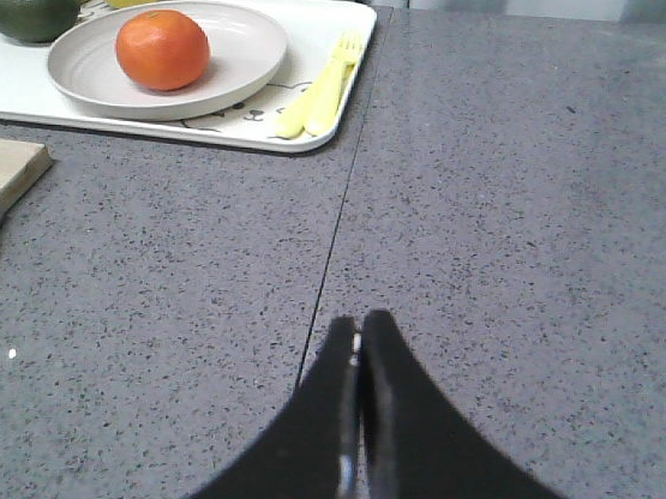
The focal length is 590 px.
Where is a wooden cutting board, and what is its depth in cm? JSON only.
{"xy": [10, 166], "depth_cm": 39.9}
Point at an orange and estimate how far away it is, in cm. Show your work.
Location: (162, 46)
Endpoints: (162, 10), (162, 90)
Span in the image = 90 - 10 = 80 px
Real span ≈ 6.4 cm
Depth = focal length × real span / span in the image = 590 × 6.4 / 80 = 47.2 cm
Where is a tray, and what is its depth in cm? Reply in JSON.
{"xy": [10, 67], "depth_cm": 53.4}
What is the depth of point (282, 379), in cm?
29.3
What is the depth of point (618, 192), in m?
0.414
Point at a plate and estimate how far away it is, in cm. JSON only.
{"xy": [247, 42], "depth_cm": 57.5}
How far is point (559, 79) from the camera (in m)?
0.540
